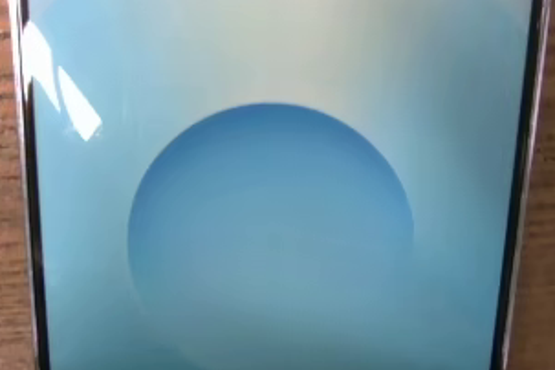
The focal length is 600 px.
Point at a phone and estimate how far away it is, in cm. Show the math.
Location: (279, 48)
Edges: (28, 214), (519, 214)
Size in the image = 519 − 28 = 491 px
Physical size ≈ 6.9 cm
Distance from the camera = focal length × physical size / size in the image = 600 × 6.9 / 491 = 8.4 cm
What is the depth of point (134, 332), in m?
0.09
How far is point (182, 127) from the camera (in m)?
0.08
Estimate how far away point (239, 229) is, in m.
0.08
